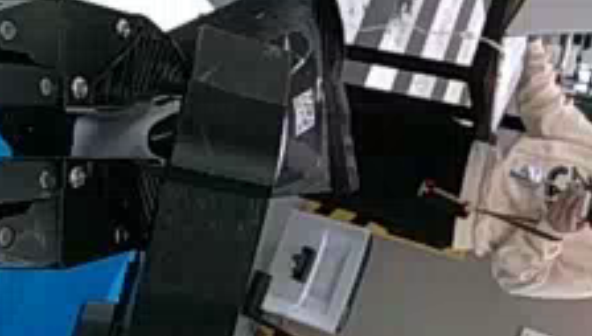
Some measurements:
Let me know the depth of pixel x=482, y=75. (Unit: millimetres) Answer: ~1225 mm.
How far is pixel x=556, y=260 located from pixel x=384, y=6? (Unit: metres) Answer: ~2.032 m.
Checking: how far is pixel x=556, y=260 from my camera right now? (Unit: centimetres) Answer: ~144.9 cm.
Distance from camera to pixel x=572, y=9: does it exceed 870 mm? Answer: Yes.
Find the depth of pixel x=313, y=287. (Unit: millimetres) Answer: ~2514 mm.
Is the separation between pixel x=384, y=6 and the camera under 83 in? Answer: No.
